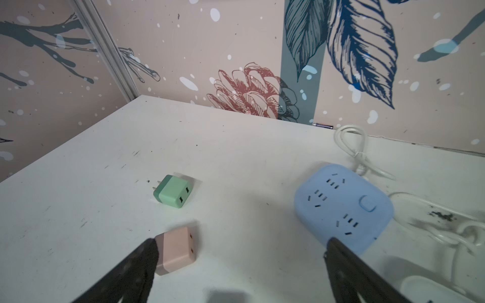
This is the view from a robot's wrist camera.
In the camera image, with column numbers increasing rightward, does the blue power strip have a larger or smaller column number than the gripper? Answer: larger
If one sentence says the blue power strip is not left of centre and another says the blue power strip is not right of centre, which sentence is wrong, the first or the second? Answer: the second
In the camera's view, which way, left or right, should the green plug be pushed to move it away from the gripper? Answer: left
